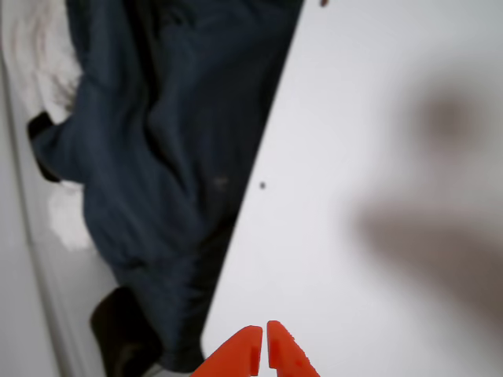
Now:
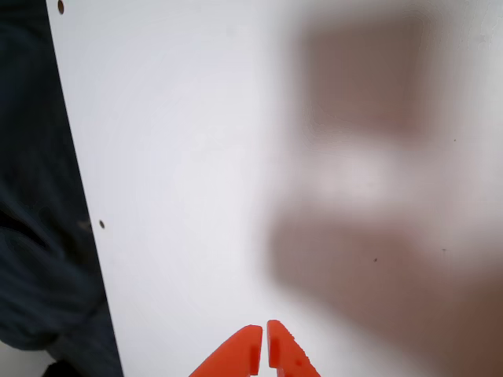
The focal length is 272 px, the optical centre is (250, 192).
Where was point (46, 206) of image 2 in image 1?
[200, 158]
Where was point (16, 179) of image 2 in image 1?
[189, 129]
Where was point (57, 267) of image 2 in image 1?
[183, 208]
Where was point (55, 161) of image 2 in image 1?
[223, 124]
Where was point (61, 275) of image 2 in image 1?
[182, 216]
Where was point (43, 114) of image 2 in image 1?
[233, 85]
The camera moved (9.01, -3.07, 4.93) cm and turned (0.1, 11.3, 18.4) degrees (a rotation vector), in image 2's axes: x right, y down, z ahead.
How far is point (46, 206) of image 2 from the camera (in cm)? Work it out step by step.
Same point in image 1: (200, 158)
Lens distortion: small
With the camera's turn undone = (200, 158) rotated by (-0.1, -11.3, -18.4) degrees = (134, 184)
Parallax in x = 134 - 46 = 88 px
Pixels from centre = 134 - 250 = -116 px
Depth = (focal length * move right - pixels from centre * move ahead) / parallax = (272 * 9.01 - (-116) * 4.93) / 88 = (2450.72 - (-571.88)) / 88 = 3022.6 / 88 = 34.3 cm
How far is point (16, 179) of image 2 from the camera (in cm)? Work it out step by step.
Same point in image 1: (189, 129)
Lens distortion: small
With the camera's turn undone = (189, 129) rotated by (-0.1, -11.3, -18.4) degrees = (112, 158)
Parallax in x = 112 - 16 = 96 px
Pixels from centre = 112 - 250 = -138 px
Depth = (focal length * move right - pixels from centre * move ahead) / parallax = (272 * 9.01 - (-138) * 4.93) / 96 = (2450.72 - (-680.34)) / 96 = 3131.06 / 96 = 32.6 cm
